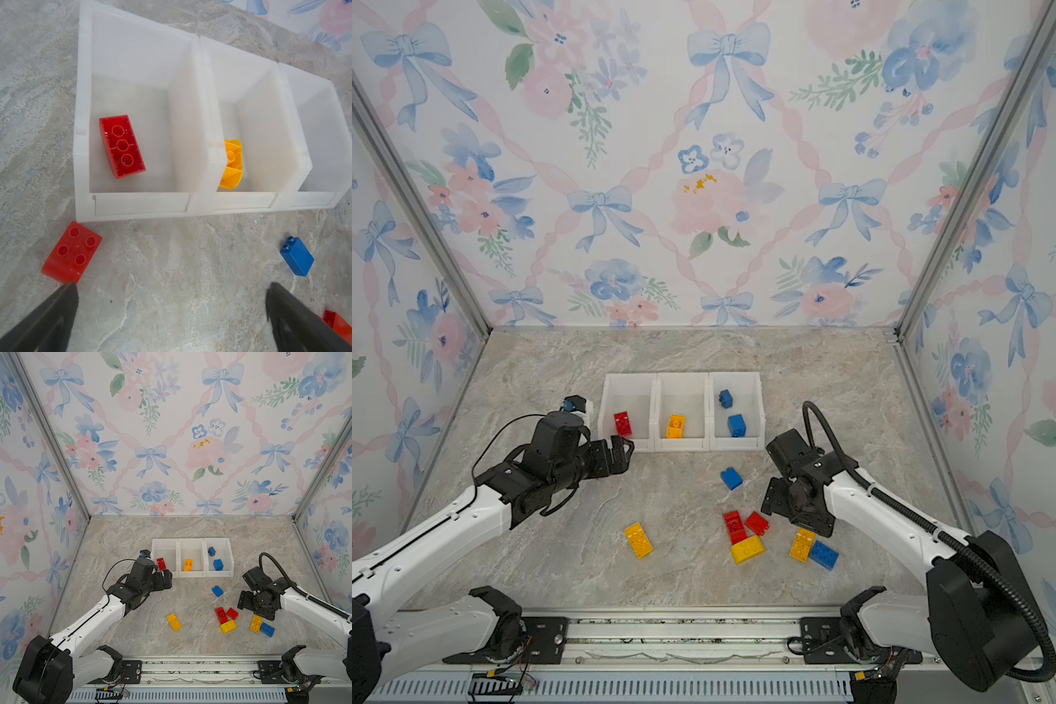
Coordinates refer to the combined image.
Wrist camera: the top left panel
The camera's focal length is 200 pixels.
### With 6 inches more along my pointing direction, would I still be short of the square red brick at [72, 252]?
no

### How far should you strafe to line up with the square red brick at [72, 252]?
Should be 3.3 inches to the left.

